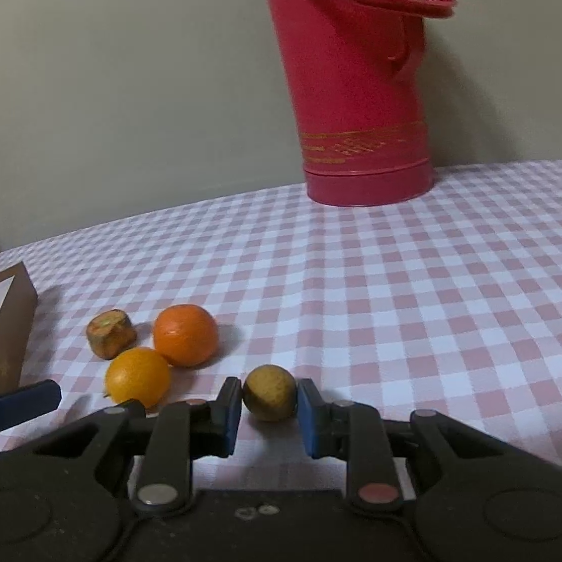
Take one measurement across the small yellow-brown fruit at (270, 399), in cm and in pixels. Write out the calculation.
Actual span ≈ 2.4 cm
Endpoints: (270, 364), (270, 423)
Apparent span = 423 − 364 = 59 px
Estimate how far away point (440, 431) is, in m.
0.079
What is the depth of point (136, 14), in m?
0.399
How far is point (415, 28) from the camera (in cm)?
24.8
